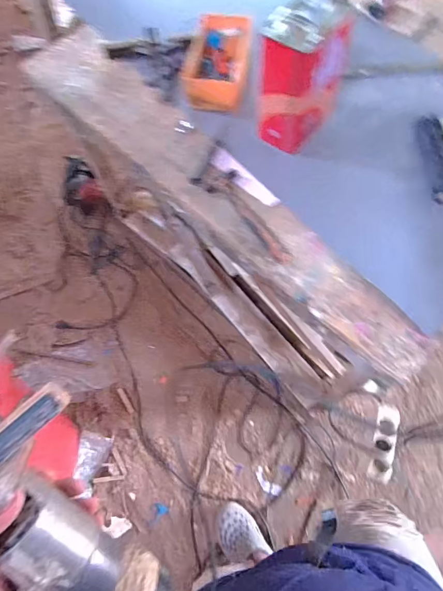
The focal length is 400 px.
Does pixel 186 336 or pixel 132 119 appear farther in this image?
pixel 186 336

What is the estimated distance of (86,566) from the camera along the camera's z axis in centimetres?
33.2

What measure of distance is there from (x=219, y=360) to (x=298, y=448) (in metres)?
0.427

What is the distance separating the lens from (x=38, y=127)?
6.910 feet

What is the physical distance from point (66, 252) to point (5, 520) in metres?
1.660

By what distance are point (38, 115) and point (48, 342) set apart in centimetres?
128.3

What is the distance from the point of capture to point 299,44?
710 mm

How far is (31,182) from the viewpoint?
202.4 centimetres

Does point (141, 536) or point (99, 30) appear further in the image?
point (141, 536)

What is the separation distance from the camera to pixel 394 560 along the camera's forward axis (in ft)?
1.819

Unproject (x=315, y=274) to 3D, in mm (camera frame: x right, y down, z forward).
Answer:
(183, -41, 773)

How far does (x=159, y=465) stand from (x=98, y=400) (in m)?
0.332

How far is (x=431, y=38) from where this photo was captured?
1.015 metres

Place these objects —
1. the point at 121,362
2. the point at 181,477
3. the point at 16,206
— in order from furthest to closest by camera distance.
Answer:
the point at 16,206 → the point at 121,362 → the point at 181,477

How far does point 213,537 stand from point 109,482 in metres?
0.401

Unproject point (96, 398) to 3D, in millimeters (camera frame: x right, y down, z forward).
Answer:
(-477, 392, 1515)

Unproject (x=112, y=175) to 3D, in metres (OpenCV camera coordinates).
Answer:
(-0.406, -0.446, 1.486)

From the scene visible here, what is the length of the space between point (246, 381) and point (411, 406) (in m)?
0.615

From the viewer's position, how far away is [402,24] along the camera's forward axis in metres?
1.045

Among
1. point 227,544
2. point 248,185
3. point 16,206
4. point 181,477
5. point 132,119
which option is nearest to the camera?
point 248,185

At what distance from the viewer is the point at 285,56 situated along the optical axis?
2.397ft

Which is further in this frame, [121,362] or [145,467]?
[121,362]

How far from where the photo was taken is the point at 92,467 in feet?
4.552
